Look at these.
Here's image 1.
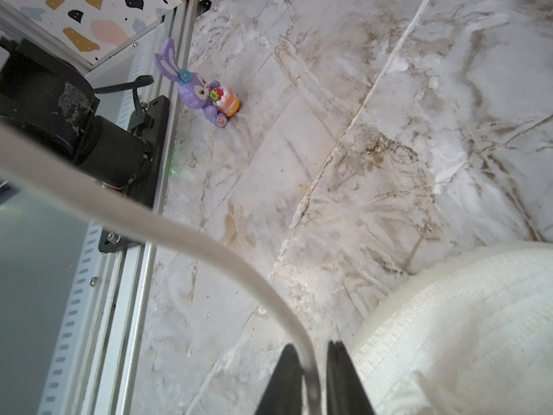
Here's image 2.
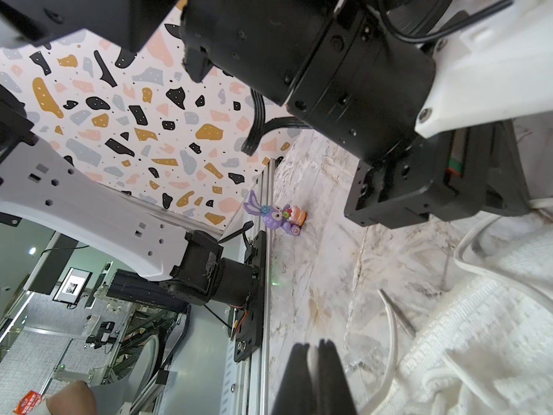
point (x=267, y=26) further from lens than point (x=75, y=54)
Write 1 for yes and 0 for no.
0
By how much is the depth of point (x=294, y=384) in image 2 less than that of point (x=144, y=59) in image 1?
43.2 centimetres.
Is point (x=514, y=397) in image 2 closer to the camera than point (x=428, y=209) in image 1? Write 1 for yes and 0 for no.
1
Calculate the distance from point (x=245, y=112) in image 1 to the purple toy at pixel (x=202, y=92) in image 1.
Roughly 4.8 centimetres.
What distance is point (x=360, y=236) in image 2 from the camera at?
Roughly 29.1 centimetres.
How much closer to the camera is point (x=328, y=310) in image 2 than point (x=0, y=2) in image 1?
23.4 centimetres.
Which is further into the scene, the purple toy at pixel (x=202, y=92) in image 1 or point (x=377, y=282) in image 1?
The purple toy at pixel (x=202, y=92) in image 1.
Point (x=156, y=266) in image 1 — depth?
Roughly 31.2 centimetres.
